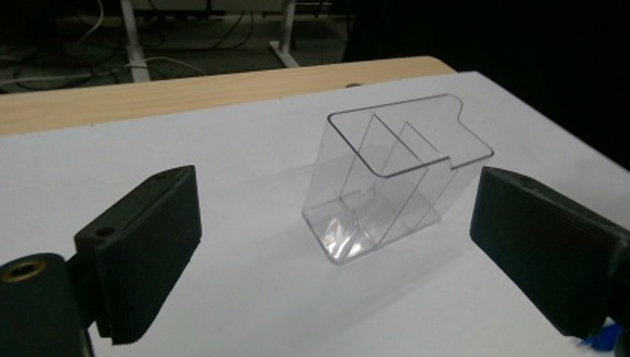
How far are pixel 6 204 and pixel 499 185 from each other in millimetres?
313

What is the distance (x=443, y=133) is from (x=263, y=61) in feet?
5.292

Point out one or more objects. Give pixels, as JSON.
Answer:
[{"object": "clear holder", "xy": [398, 185]}]

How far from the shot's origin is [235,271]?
0.764 ft

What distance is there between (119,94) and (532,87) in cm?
95.7

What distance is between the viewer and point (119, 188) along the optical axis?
26.2 cm

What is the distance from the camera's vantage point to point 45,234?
0.736 ft

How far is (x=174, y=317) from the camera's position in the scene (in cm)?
20.4

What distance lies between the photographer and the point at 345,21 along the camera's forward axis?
2336 millimetres

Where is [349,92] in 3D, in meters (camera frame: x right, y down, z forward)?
(0.047, -0.115, 0.435)

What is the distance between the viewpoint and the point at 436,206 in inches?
10.58

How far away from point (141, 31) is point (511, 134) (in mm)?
1867

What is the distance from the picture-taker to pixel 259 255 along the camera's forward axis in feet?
0.806

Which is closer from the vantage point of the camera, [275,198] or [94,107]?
[275,198]

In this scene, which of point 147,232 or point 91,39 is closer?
point 147,232

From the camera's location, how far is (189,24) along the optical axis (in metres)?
1.862

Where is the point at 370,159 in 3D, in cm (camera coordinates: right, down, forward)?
(4.3, -1.4, 24.8)

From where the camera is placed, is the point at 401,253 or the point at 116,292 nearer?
the point at 116,292
